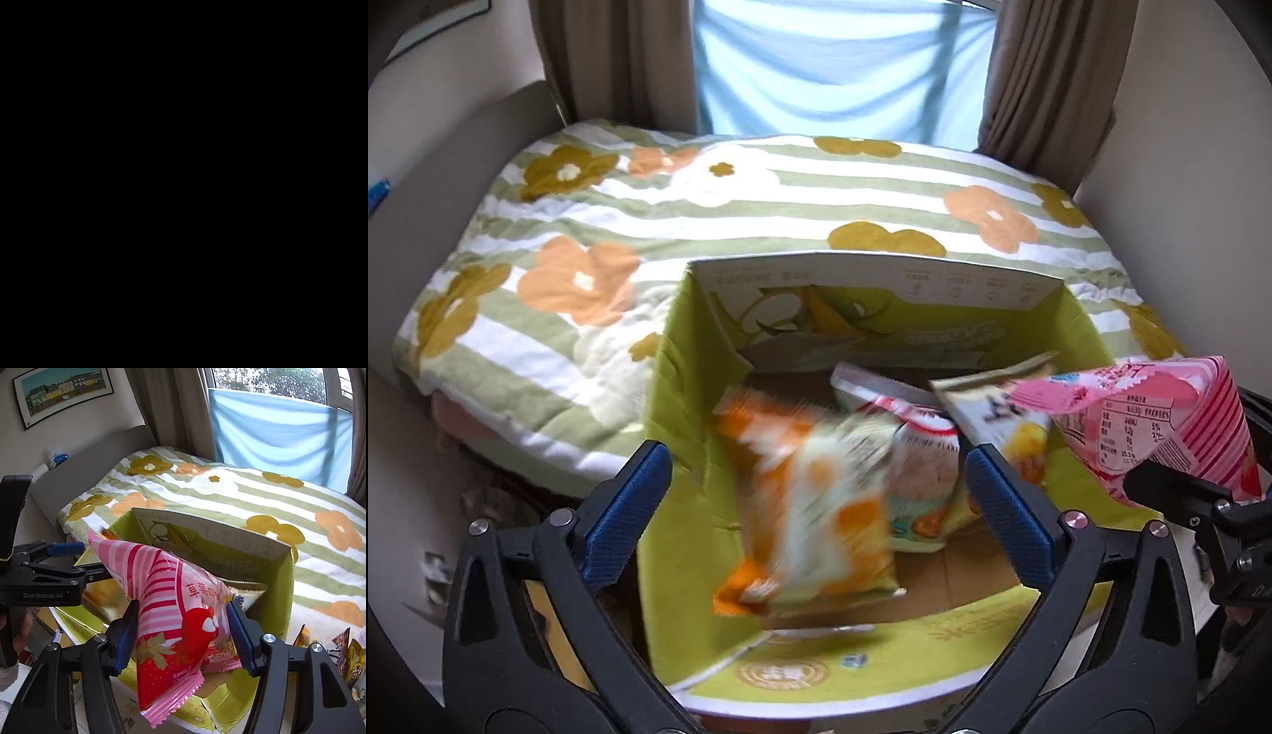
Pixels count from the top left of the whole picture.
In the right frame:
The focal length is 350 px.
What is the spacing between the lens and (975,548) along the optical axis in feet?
0.75

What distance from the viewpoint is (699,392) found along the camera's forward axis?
0.744 feet

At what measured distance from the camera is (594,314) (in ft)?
1.74

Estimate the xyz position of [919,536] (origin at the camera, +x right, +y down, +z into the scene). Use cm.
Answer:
(6.9, 13.5, 21.1)

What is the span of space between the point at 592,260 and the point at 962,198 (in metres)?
0.92

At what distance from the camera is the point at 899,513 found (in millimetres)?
202

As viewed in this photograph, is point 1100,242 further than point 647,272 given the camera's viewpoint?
Yes

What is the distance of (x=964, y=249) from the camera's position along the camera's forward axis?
0.74 m

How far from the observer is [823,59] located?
956 millimetres

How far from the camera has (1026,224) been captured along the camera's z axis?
0.83 meters

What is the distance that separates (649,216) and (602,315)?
0.31m

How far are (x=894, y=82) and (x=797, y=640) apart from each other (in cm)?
150.5

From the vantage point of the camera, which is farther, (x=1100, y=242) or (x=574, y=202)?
(x=1100, y=242)

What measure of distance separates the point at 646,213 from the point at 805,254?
0.69 meters

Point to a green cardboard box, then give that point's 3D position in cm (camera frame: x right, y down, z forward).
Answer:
[685,429], at (-7.9, 5.0, 19.1)

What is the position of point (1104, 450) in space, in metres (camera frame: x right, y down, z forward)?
(0.128, 0.048, 0.112)

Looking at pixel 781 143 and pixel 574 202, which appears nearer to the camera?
pixel 574 202

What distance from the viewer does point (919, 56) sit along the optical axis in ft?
3.04
